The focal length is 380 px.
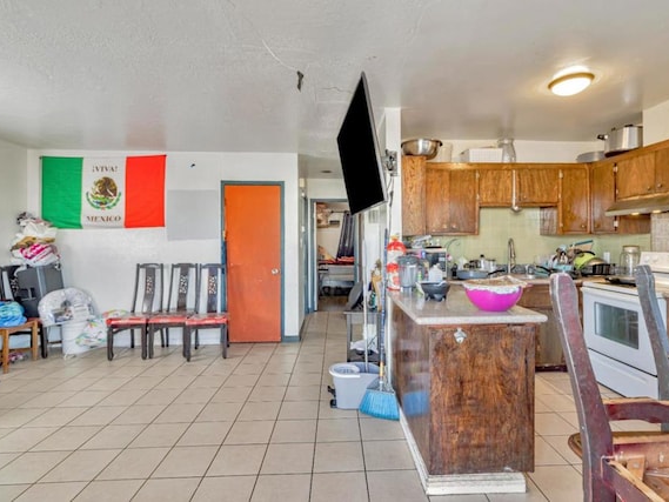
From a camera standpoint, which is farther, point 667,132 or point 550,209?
point 550,209

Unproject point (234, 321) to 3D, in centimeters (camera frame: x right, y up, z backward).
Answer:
(-125, -89, -480)

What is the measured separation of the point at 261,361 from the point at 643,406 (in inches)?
143

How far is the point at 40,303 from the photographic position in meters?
4.12

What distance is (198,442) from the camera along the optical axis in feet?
7.95

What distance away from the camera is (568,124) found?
3.66m

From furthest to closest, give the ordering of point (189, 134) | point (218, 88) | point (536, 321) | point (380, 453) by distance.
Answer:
point (189, 134) > point (218, 88) > point (380, 453) > point (536, 321)

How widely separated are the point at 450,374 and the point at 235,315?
3491 mm

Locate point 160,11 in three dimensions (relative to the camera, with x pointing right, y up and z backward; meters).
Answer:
(-0.86, 1.19, -1.91)

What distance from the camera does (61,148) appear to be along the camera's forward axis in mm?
4584

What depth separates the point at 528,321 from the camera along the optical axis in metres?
1.76

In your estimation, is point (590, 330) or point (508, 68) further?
point (590, 330)

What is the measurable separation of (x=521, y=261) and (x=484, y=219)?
63 cm

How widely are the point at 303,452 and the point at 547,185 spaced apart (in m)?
3.50

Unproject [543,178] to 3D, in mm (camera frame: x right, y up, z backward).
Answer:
(2215, 770, -3920)

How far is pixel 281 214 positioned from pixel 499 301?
132 inches

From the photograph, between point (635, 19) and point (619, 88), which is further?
point (619, 88)

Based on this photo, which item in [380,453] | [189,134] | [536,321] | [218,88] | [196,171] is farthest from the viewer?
[196,171]

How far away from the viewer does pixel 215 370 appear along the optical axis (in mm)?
3788

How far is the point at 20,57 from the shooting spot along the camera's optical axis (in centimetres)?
238

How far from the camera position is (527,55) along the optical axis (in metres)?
2.34

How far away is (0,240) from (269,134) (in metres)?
3.19

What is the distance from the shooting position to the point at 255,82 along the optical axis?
8.92 feet
